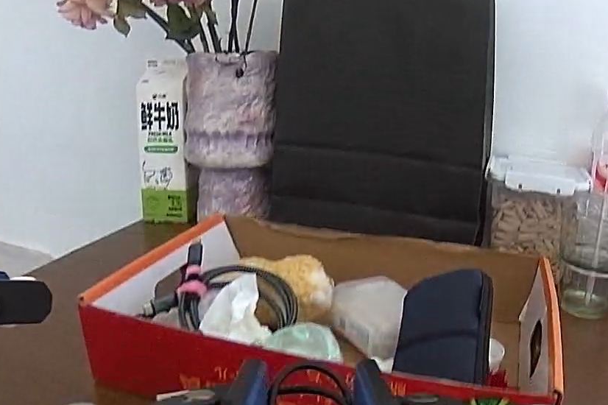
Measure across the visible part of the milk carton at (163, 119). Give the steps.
Actual size ≈ 23.2 cm
Opposite edges: (160, 60), (169, 222)
Size in the image = √((169 - 160)² + (222 - 60)²) = 162 px
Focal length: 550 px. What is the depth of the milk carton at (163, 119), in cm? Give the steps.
Depth = focal length × actual size / size in the image = 550 × 23.2 / 162 = 78.8 cm
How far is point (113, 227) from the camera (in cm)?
95.2
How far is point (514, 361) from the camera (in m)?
0.44
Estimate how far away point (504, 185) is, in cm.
56.7
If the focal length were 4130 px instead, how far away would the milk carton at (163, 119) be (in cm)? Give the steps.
Depth = focal length × actual size / size in the image = 4130 × 23.2 / 162 = 591.5 cm
